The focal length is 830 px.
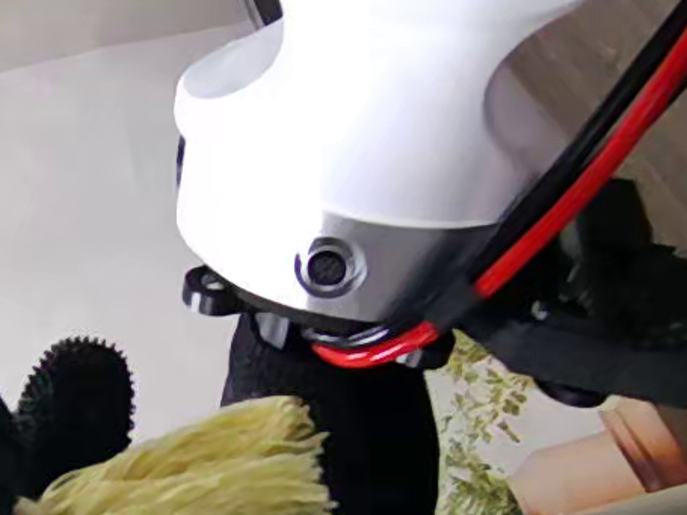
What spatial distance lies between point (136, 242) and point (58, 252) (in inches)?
2.28

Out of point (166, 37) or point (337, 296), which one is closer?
point (337, 296)

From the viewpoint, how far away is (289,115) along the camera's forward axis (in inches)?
5.96

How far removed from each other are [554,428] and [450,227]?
0.446 m

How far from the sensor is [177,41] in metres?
0.712

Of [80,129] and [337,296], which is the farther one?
[80,129]

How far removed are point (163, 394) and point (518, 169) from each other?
0.415 meters

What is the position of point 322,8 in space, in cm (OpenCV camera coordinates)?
(-0.4, -3.8, 13.8)

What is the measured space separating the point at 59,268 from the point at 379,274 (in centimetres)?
45.9

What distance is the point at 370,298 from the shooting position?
16.7 cm

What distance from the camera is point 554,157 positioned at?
0.166m

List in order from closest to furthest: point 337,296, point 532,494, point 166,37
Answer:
point 337,296, point 532,494, point 166,37

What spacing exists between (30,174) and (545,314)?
0.513 m

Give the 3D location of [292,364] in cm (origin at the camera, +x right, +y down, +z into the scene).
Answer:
(-1.2, 2.5, 19.7)

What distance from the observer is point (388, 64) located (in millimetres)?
142

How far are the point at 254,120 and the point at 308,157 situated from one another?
0.012 meters

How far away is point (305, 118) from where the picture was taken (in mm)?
150

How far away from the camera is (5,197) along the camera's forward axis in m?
0.598

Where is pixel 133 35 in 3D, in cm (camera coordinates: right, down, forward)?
(-17.8, -18.6, 70.9)

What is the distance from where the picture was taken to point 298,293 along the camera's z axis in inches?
6.56

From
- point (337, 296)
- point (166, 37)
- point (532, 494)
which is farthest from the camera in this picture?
point (166, 37)

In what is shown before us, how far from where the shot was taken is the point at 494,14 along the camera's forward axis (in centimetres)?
13.7
